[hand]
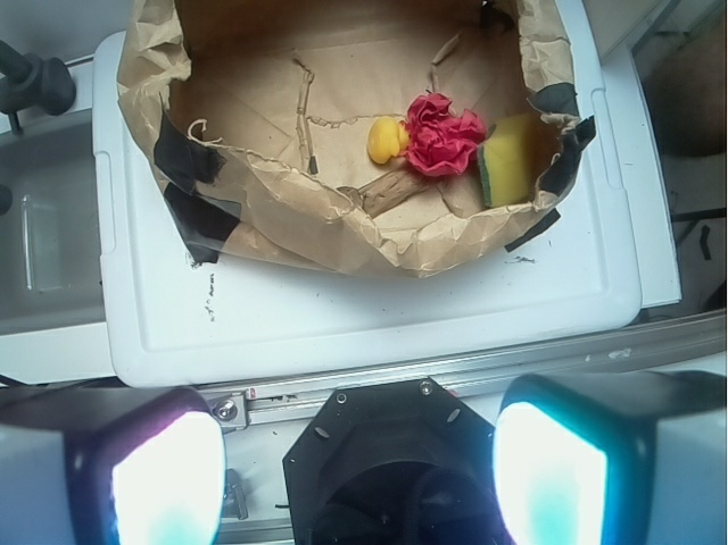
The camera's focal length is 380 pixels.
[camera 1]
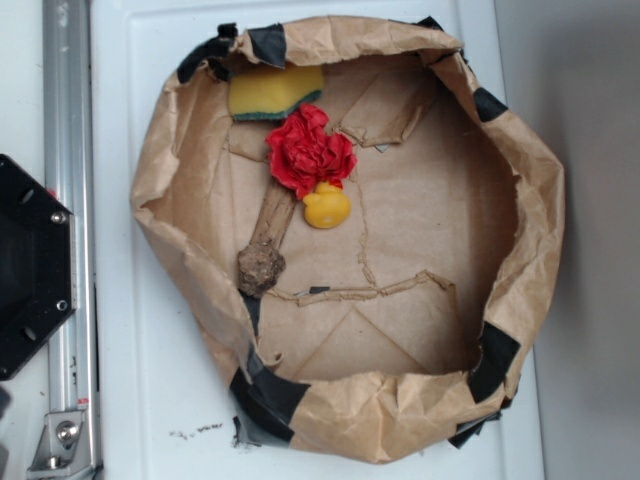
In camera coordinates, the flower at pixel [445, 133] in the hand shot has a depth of 256 millimeters.
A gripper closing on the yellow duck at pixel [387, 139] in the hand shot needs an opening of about 28 millimeters.
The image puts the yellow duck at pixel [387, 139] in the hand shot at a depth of 271 millimeters.
